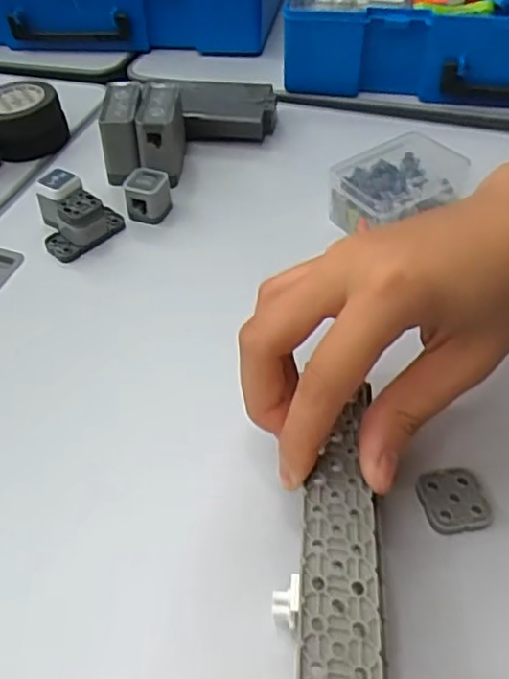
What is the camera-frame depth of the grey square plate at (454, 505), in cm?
26.8
